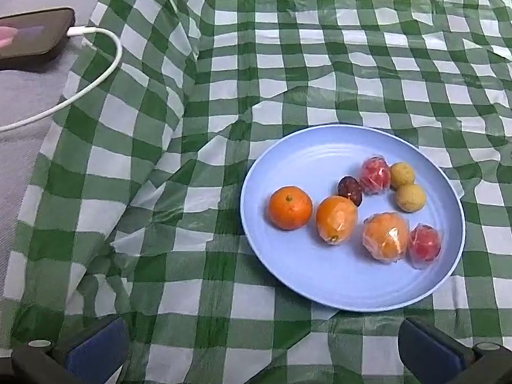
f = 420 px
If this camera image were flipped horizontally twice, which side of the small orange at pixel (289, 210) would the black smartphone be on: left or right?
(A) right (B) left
(B) left

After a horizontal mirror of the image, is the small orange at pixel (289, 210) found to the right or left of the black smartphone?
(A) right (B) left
(B) left

